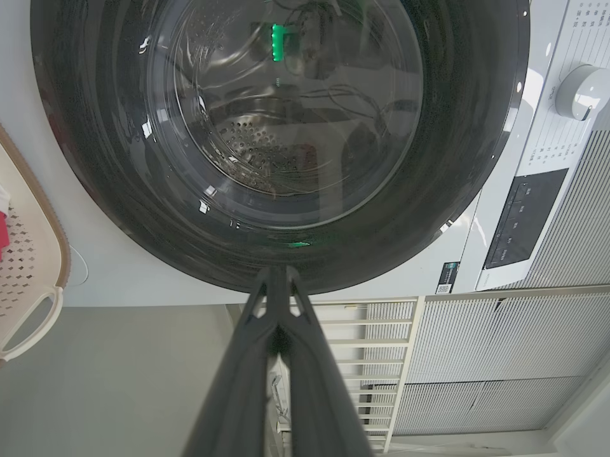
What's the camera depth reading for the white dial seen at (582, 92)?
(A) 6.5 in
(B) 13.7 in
B
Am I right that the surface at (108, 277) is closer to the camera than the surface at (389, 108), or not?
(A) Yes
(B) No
B
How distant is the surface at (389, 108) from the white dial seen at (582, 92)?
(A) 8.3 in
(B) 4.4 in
A
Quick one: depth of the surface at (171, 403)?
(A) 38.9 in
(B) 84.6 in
A
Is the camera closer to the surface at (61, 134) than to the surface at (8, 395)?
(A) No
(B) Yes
B
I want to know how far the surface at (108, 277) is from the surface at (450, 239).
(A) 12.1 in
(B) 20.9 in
B
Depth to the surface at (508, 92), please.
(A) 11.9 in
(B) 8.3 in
A
